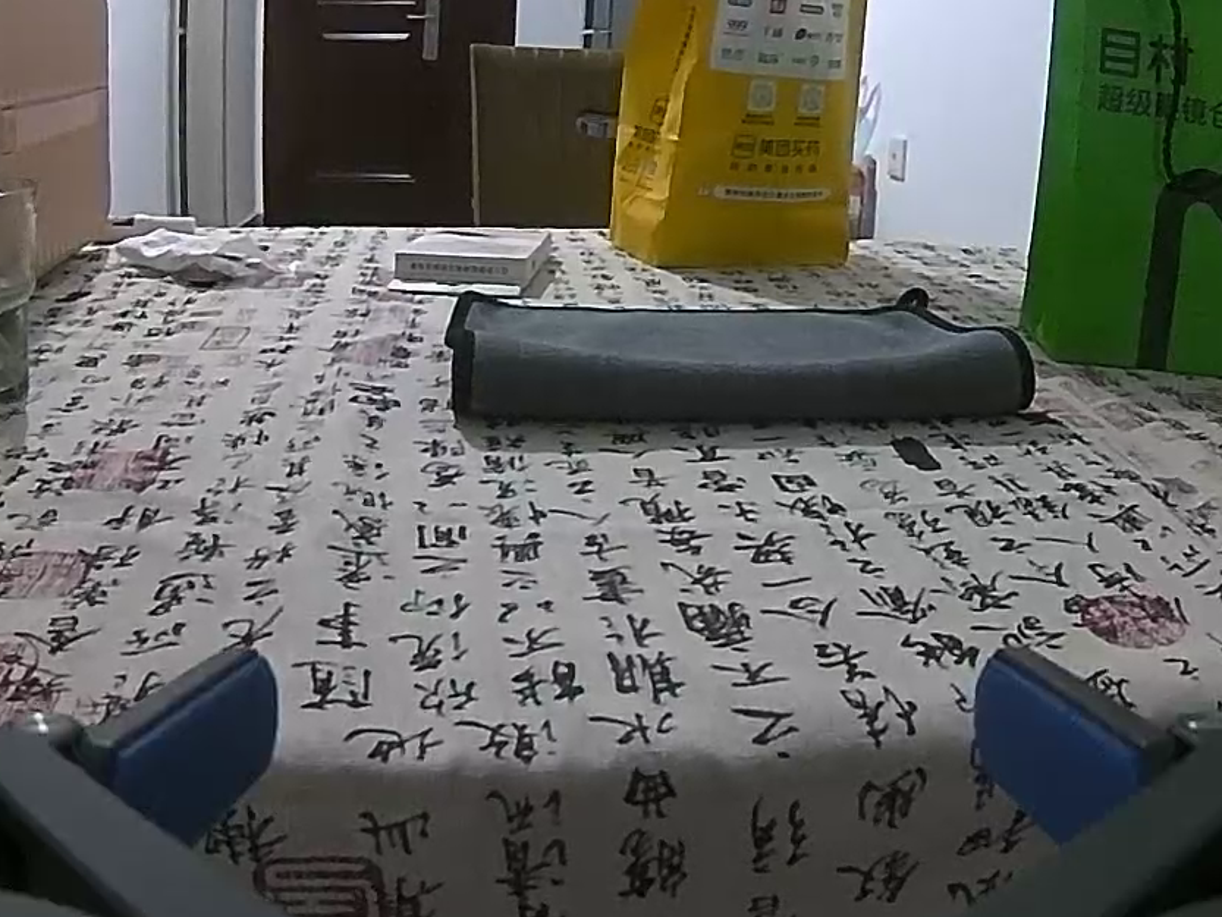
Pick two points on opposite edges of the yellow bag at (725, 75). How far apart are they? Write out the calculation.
True span ≈ 19.1 cm
Opposite edges: (626, 67), (858, 86)
Span in pixels = √((858 - 626)² + (86 - 67)²) = 233 px
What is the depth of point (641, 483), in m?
0.441
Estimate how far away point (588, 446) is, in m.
0.479
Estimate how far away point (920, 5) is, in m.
2.132
